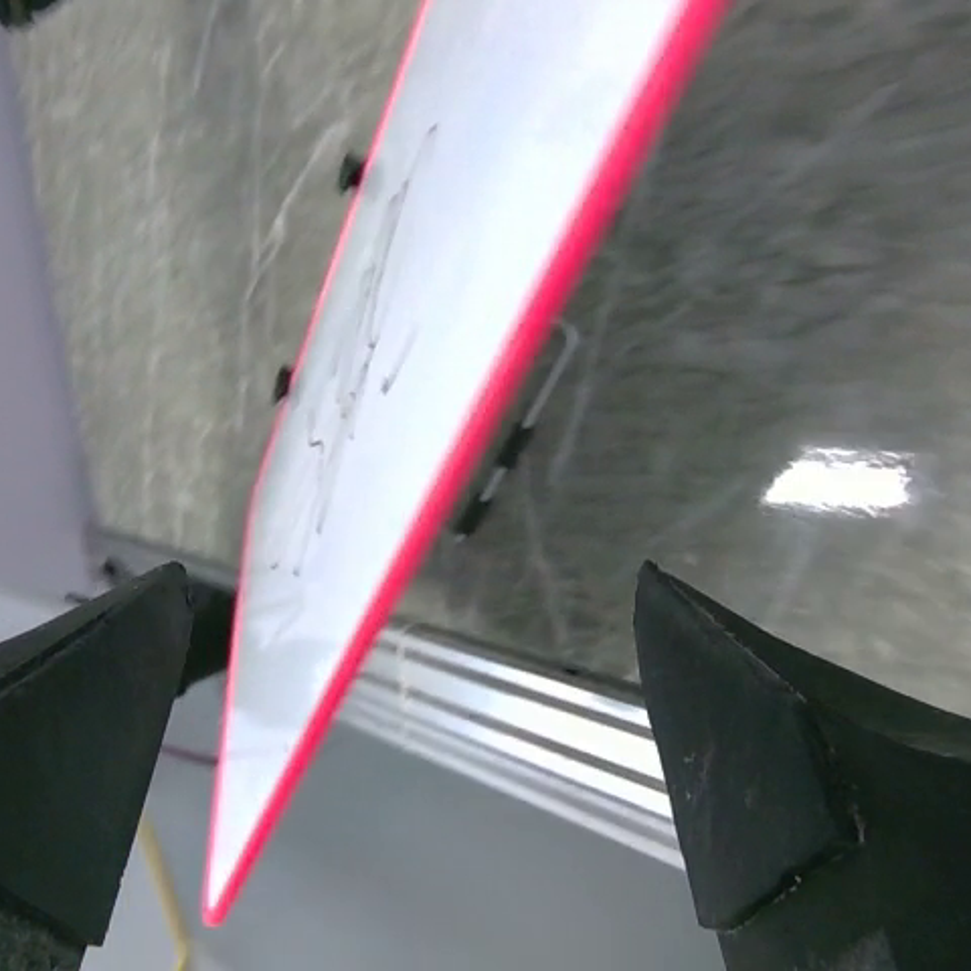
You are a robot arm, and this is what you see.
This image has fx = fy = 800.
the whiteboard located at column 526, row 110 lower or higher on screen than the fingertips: higher
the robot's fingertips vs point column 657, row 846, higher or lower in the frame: higher
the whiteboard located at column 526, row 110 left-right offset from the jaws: right 27 millimeters
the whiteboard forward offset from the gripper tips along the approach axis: 118 millimeters
